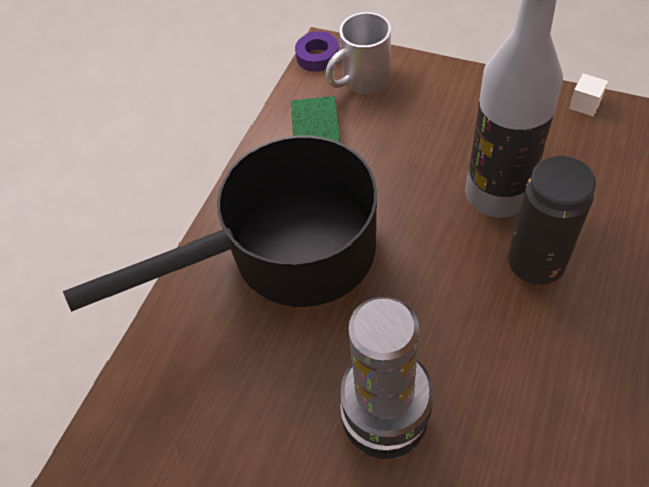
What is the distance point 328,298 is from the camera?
0.756m

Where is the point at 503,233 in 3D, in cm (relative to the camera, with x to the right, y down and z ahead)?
(20.6, -1.1, 79.7)

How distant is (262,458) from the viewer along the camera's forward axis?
0.675 meters

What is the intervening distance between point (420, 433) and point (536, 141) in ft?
1.033

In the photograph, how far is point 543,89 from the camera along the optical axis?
0.649m

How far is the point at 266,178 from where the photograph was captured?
0.813m

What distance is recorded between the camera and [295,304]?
76.0 cm

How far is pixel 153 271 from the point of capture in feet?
2.227

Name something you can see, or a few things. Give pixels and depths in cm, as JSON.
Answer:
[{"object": "block", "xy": [588, 94], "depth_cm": 86.3}, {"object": "mug", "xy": [363, 61], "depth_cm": 88.9}, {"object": "can", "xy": [383, 356], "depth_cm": 50.6}]

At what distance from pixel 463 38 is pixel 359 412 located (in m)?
1.732

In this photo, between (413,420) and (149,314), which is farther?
(149,314)

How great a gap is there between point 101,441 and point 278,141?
367 mm

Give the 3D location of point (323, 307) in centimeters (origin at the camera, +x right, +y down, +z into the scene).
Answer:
(-0.1, 7.1, 76.2)

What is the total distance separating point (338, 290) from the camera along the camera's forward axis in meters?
0.751

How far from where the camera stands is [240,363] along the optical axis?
0.732m

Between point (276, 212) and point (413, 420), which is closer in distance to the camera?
point (413, 420)

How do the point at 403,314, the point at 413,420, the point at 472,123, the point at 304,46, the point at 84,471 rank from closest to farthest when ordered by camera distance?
the point at 403,314, the point at 413,420, the point at 84,471, the point at 472,123, the point at 304,46

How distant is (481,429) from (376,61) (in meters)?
0.477
